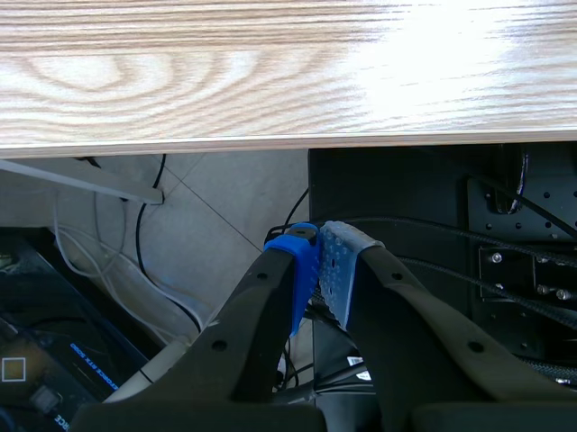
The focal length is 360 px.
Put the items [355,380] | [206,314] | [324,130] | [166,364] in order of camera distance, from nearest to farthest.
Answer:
[324,130], [355,380], [166,364], [206,314]

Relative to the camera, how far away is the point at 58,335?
0.742 m

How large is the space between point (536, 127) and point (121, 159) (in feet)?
2.979

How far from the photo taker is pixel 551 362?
306 mm

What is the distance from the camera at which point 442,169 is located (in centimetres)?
36.6

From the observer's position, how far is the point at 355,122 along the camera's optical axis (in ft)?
0.448

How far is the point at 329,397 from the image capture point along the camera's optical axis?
14.13 inches

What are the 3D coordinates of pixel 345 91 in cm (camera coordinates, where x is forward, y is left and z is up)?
(13.7, -2.1, 5.1)

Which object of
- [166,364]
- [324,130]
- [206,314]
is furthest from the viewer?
[206,314]

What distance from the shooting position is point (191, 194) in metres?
0.870

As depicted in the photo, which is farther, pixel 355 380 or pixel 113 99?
pixel 355 380

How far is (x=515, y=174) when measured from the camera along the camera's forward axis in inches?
13.46

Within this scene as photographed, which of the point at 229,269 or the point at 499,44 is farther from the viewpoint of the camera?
the point at 229,269

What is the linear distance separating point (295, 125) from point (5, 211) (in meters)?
1.026

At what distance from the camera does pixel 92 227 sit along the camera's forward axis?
0.871 m

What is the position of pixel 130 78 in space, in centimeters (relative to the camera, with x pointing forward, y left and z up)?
(13.7, 6.3, 5.7)

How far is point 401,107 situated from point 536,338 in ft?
1.086

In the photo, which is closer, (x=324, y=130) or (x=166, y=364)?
(x=324, y=130)

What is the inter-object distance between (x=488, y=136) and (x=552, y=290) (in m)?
0.261

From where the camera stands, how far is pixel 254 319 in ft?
0.239

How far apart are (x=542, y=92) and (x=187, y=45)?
0.458ft

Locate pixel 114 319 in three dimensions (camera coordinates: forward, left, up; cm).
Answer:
(79.9, 40.0, -21.8)

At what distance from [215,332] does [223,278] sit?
2.686 feet
